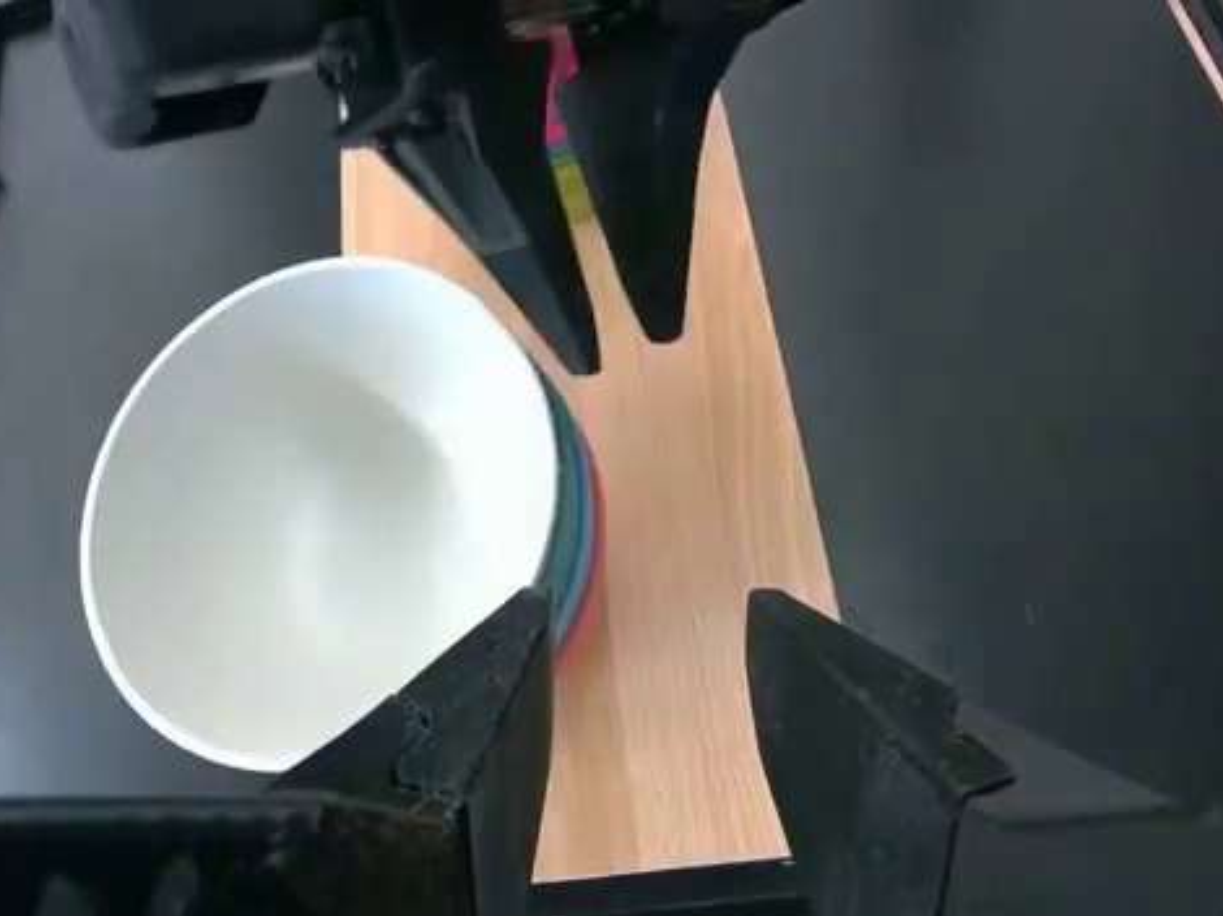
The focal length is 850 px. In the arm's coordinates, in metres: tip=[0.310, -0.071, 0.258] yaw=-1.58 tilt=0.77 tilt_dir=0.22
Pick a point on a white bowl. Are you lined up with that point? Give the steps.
White bowl: pixel (321, 508)
Spot straight below the gripper: (731, 756)
Gap right in the picture ≈ -0.137 m
Gap up in the picture ≈ 0.081 m
Picture right, in the arm's axes = (cos(yaw), sin(yaw)) = (cos(-1.58), sin(-1.58)) = (-0.009, -1.000)
Picture up, in the arm's axes = (-sin(yaw), cos(yaw)) = (1.000, -0.009)
Move = gap right * picture right + gap up * picture up = -0.137 * (-0.009, -1.000) + 0.081 * (1.000, -0.009) = (0.082, 0.136) m
New position = tip + move = (0.310, -0.071) + (0.082, 0.136) = (0.392, 0.065) m
Distance to move = sqrt(0.082^2 + 0.136^2) = 0.159 m
Lined up (within 0.02 m)? 0.159 >= 0.02, so no
